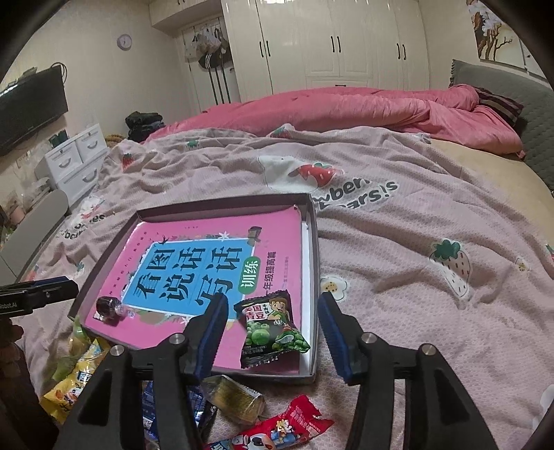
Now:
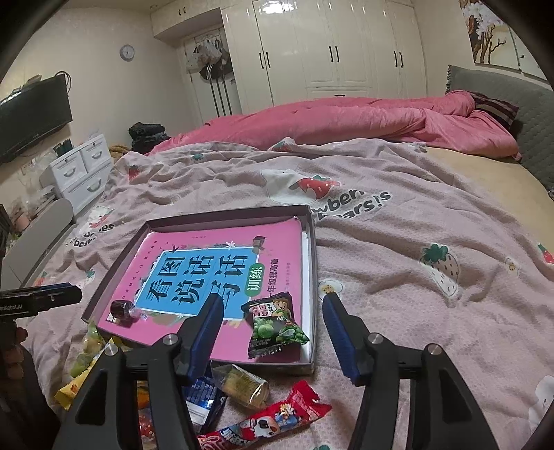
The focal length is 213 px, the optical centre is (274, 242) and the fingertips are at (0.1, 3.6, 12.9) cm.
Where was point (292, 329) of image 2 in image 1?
[290, 335]
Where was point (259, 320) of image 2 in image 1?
[253, 324]
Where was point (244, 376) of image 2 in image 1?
[236, 389]
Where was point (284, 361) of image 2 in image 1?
[282, 372]
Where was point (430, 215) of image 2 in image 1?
[440, 208]
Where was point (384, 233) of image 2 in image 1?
[392, 226]
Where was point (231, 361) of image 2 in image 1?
[222, 371]
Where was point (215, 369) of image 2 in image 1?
[204, 380]
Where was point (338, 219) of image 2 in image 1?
[342, 209]
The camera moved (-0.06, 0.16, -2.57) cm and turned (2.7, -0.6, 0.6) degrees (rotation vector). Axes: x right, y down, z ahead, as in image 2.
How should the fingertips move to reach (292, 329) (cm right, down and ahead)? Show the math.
Same point in image 1: (290, 335)
Lens distortion: small
With the camera's turn undone = (290, 335) rotated by (-2.7, 0.6, -0.6) degrees = (294, 347)
Shift in y = 347 - 329 = 18 px
Pixels from centre = 347 - 242 = 105 px
Depth = (focal length * move down - pixels from centre * move ahead) / shift = (213 * 0.16 - 105 * (-2.57)) / 18 = (34.08 - (-269.85)) / 18 = 303.93 / 18 = 16.9 cm
Right of the camera ≈ 1.5 cm
Down from the camera ≈ 7.4 cm
From the fingertips = (right, down, depth) - fingertips = (1.5, 7.4, 16.9) - (0.1, 3.6, 12.9) = (1.4, 3.8, 4.0) cm
Between the fingers? no
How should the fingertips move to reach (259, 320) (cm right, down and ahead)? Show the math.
Same point in image 1: (253, 324)
Lens distortion: small
With the camera's turn undone = (253, 324) rotated by (-2.7, 0.6, -0.6) degrees = (256, 336)
Shift in y = 336 - 320 = 16 px
Pixels from centre = 336 - 242 = 94 px
Depth = (focal length * move down - pixels from centre * move ahead) / shift = (213 * 0.16 - 94 * (-2.57)) / 16 = (34.08 - (-241.58)) / 16 = 275.66 / 16 = 17.2 cm
Right of the camera ≈ -1.3 cm
Down from the camera ≈ 6.6 cm
From the fingertips = (right, down, depth) - fingertips = (-1.3, 6.6, 17.2) - (0.1, 3.6, 12.9) = (-1.4, 3.0, 4.3) cm
Between the fingers? no
